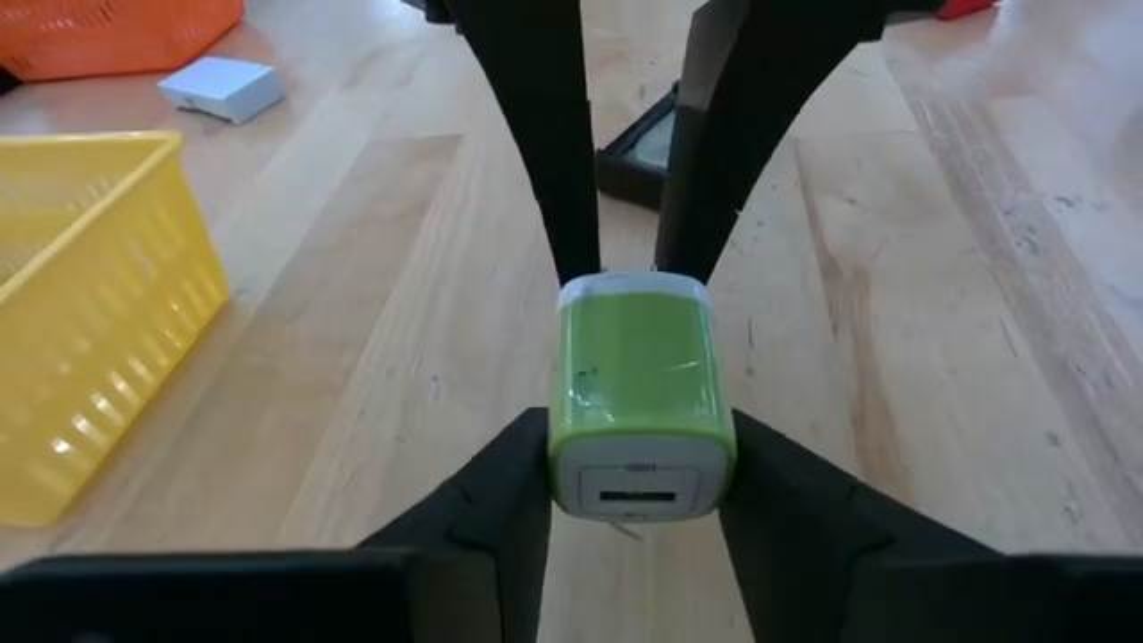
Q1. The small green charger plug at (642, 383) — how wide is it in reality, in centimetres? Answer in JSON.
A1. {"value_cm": 2.5}

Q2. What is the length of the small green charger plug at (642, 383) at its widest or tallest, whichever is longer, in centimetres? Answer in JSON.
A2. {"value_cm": 4.1}

